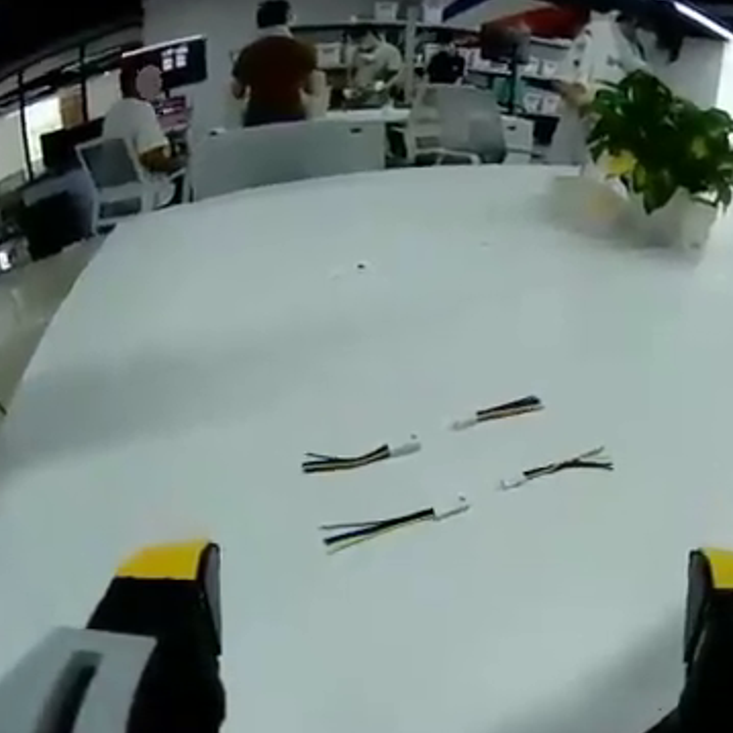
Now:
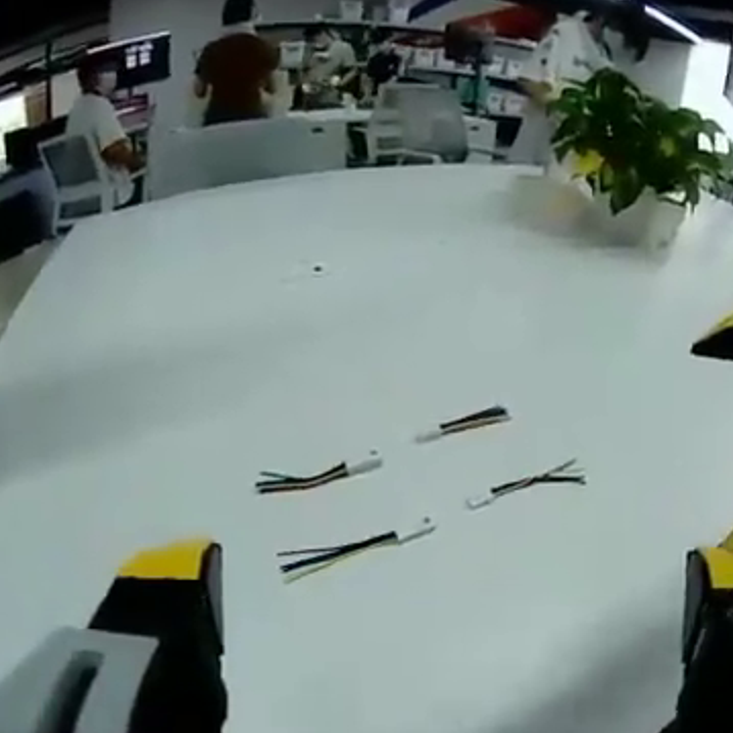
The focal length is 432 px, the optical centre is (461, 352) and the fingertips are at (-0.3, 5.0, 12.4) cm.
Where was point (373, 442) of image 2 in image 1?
[413, 428]
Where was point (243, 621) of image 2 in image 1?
[288, 592]
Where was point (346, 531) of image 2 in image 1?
[386, 508]
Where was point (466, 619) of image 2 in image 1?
[496, 592]
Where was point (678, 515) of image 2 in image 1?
[702, 499]
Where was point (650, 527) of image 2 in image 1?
[674, 512]
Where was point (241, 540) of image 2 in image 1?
[284, 515]
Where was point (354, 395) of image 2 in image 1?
[394, 384]
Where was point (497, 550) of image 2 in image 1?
[527, 528]
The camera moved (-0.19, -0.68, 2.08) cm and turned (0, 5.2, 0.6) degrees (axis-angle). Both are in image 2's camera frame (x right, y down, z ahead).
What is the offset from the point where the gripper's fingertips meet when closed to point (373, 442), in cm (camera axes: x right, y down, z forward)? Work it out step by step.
Match in image 1: (413, 428)
Lens distortion: too large to triangulate
Depth by eye ≈ 32.3 cm
Right of the camera ≈ -6.8 cm
Down from the camera ≈ 6.9 cm
Offset = (right, down, depth) - fingertips = (-6.8, 6.9, 32.3) - (-0.3, 5.0, 12.4) = (-6.5, 1.9, 19.9) cm
If I closed now, would that point be between the fingertips? no
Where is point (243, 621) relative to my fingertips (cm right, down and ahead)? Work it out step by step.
Match in image 1: (288, 592)
Lens distortion: too large to triangulate
Depth by eye ≈ 19.1 cm
Right of the camera ≈ -12.6 cm
Down from the camera ≈ 15.6 cm
Offset = (right, down, depth) - fingertips = (-12.6, 15.6, 19.1) - (-0.3, 5.0, 12.4) = (-12.3, 10.6, 6.7) cm
If I closed now, would that point be between the fingertips? no
